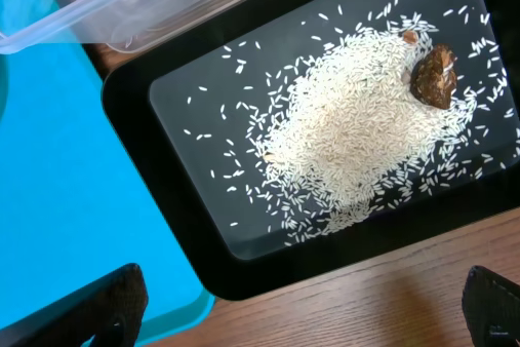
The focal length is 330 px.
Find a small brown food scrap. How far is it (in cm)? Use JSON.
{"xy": [434, 74], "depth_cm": 20.2}
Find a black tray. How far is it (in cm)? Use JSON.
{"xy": [242, 269], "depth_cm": 27.9}
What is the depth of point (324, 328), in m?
0.298
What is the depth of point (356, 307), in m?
0.289
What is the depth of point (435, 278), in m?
0.275
